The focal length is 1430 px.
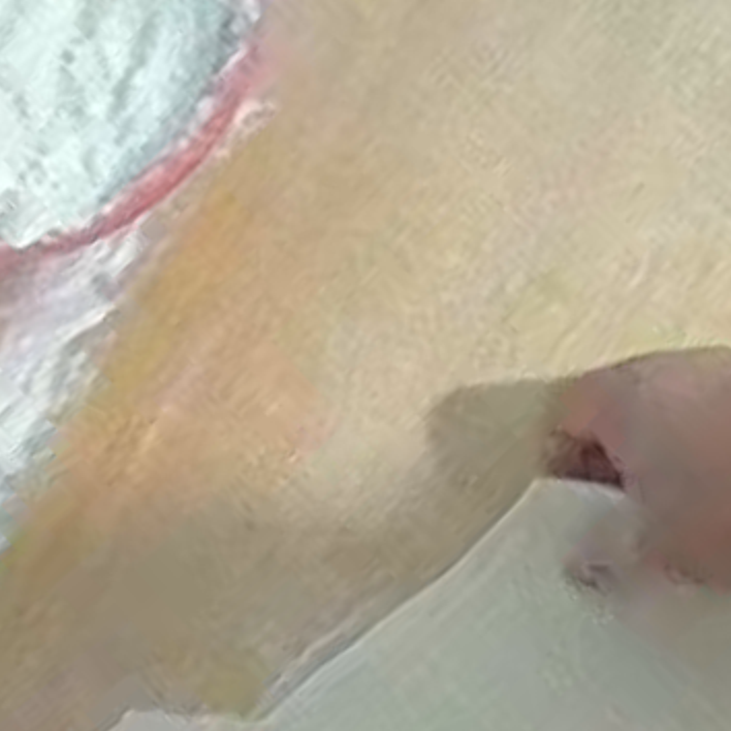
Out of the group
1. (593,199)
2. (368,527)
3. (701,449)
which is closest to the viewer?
(701,449)

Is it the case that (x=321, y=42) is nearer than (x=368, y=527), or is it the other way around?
(x=368, y=527)

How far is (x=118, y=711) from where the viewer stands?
0.48m

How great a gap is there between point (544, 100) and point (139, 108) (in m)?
0.17

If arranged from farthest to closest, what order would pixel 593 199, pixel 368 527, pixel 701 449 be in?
pixel 593 199, pixel 368 527, pixel 701 449

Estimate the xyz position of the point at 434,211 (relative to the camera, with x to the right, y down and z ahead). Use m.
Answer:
(0.027, -0.061, 0.574)

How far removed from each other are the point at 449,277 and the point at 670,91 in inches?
4.94

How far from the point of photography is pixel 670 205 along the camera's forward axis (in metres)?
0.58

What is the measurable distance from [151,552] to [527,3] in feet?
0.93

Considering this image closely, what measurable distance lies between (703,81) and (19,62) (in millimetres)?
278

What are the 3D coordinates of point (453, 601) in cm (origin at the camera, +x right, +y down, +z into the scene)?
(3.0, 8.1, 49.1)

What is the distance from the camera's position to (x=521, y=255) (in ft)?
1.86

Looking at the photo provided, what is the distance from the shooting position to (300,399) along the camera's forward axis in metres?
0.54

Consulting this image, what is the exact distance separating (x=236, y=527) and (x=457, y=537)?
0.266 feet

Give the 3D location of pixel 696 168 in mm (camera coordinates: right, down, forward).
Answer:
(132, -79, 583)

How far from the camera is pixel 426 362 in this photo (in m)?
0.54

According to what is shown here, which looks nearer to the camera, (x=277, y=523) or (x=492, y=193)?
(x=277, y=523)

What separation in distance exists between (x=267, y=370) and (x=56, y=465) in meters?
0.09

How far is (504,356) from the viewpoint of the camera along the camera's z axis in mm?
541

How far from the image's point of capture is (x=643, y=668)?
476 millimetres

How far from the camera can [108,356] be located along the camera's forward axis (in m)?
0.54

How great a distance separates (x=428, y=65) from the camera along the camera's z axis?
0.60 metres

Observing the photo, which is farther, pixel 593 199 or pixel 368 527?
pixel 593 199
